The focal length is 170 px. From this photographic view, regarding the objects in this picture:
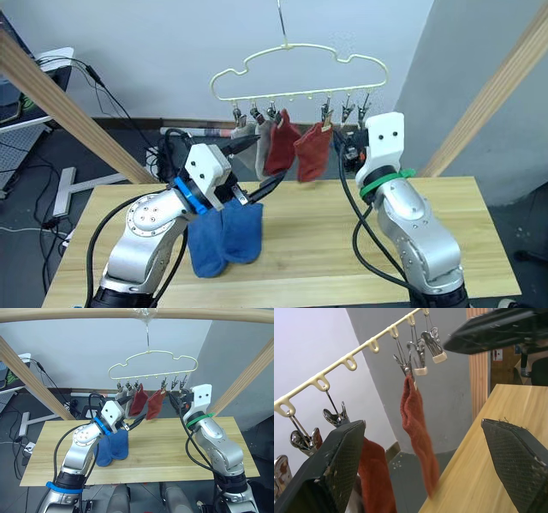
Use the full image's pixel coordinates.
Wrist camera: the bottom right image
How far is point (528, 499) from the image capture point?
65 millimetres

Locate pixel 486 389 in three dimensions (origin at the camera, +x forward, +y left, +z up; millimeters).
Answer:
(486, -223, 59)

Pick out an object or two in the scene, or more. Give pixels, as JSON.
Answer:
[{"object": "red socks", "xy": [419, 436]}]

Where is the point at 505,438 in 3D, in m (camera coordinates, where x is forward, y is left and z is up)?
(0.079, -0.046, -0.014)

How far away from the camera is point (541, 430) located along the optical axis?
35.0cm

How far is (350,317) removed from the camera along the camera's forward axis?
33.27 inches

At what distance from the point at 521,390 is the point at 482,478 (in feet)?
1.093

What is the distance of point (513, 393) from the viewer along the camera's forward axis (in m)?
0.489

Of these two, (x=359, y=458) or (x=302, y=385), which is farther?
(x=302, y=385)

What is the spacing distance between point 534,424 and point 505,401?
0.374 ft

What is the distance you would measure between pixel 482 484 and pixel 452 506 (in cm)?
6.4

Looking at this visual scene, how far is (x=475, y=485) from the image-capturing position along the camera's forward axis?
0.284 m

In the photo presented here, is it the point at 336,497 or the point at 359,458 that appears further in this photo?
the point at 359,458

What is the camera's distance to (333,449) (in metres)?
0.065

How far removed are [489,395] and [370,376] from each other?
2.249ft

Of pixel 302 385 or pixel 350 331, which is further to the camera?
pixel 350 331

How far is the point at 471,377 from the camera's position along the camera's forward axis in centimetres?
47.9

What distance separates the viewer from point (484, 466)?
0.311m
